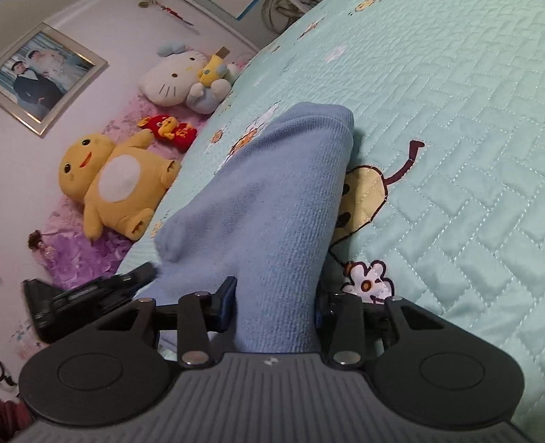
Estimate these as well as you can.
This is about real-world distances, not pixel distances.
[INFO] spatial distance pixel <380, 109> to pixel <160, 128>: 137.8cm
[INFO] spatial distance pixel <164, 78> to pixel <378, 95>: 149.4cm
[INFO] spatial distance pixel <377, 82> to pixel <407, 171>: 14.1cm
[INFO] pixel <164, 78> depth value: 127.8cm
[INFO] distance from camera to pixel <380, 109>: 20.0cm
